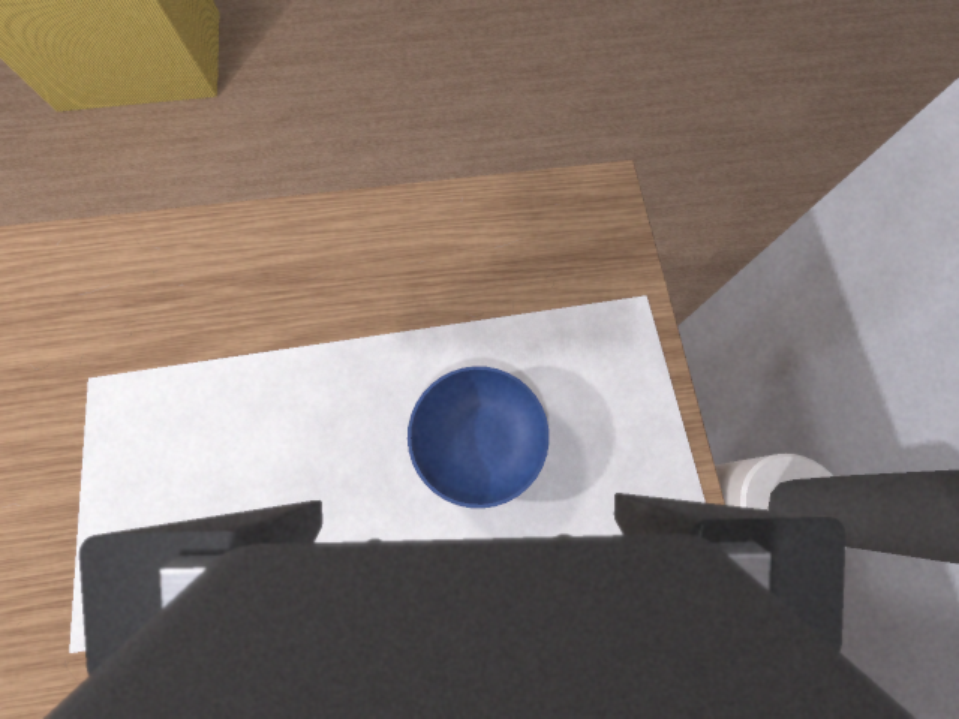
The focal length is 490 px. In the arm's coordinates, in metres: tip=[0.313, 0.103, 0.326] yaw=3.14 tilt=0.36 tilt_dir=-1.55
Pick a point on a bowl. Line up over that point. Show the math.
Bowl: at (478, 436)
Where the gripper would land: (471, 507)
Error right in the image ≈ 0.007 m
Error up in the image ≈ 0.059 m
Image right, in the arm's axes = (cos(yaw), sin(yaw)) = (cos(3.14), sin(3.14)) = (-1.000, 0.002)
Image up, in the arm's axes = (-sin(yaw), cos(yaw)) = (-0.002, -1.000)
Move = error right × image right + error up × image up = 0.007 × (-1.000, 0.002) + 0.059 × (-0.002, -1.000) = (-0.007, -0.059) m
New position = tip + move = (0.313, 0.103) + (-0.007, -0.059) = (0.306, 0.044) m
Length of the move = √((-0.007)² + (-0.059)²) = 0.059 m
Lined up before the move (within 0.02 m)? 0.059 ≥ 0.02, so no
